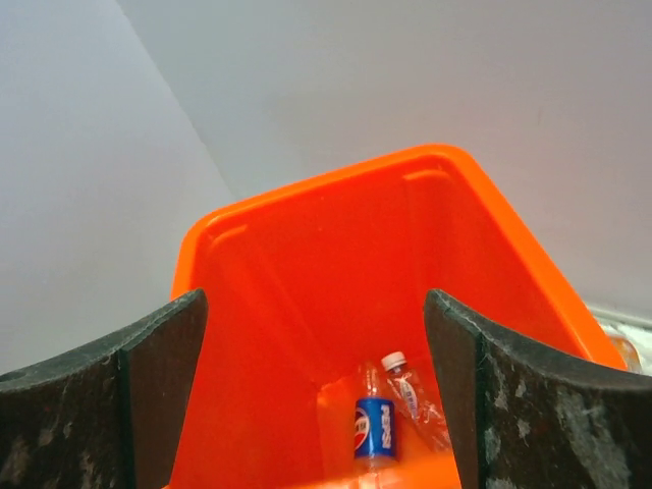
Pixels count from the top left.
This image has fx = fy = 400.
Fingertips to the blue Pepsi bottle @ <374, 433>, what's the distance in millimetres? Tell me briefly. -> My estimate: 430 millimetres.
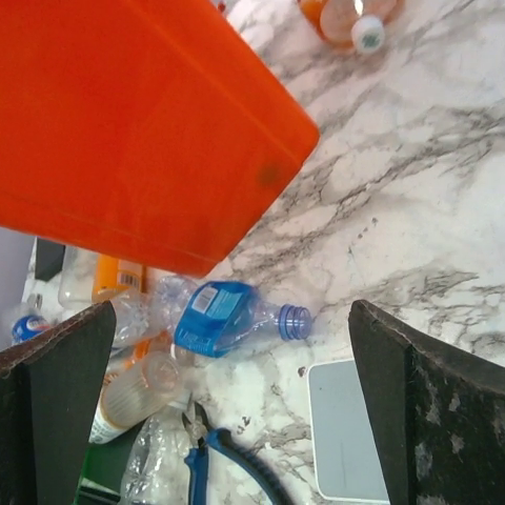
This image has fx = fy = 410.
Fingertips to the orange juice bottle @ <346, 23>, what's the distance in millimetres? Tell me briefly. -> My estimate: 403 millimetres.
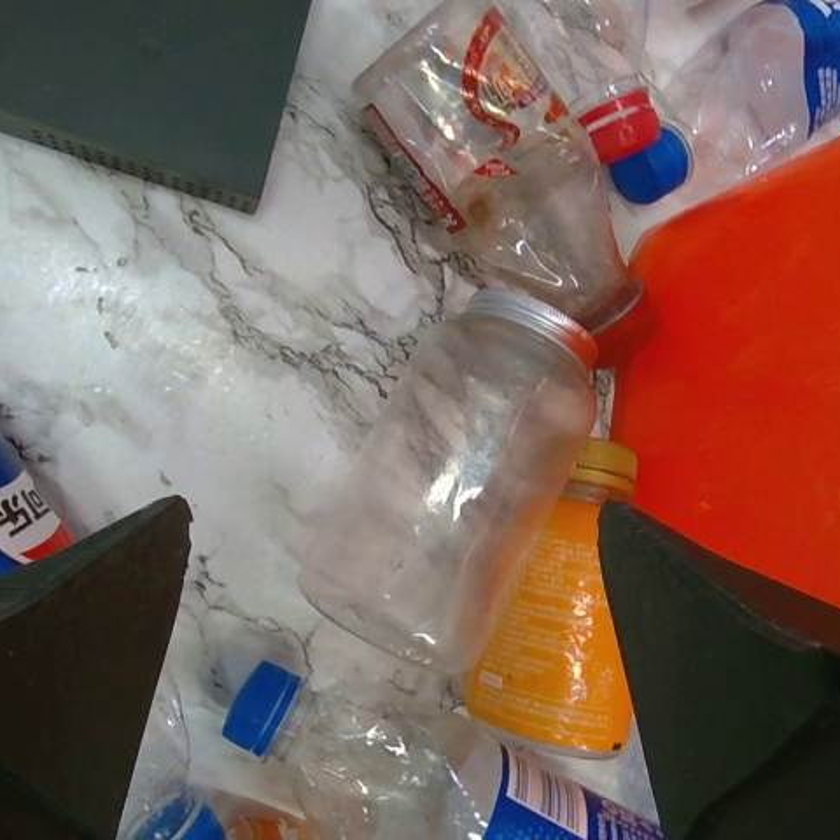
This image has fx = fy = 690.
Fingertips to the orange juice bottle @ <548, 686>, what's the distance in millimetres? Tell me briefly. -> My estimate: 130 millimetres.
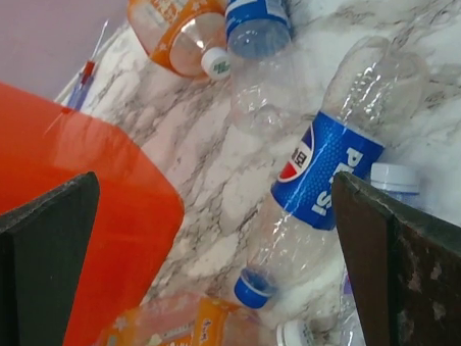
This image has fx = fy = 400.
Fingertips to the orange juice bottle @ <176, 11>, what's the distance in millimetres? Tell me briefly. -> My estimate: 336 millimetres.
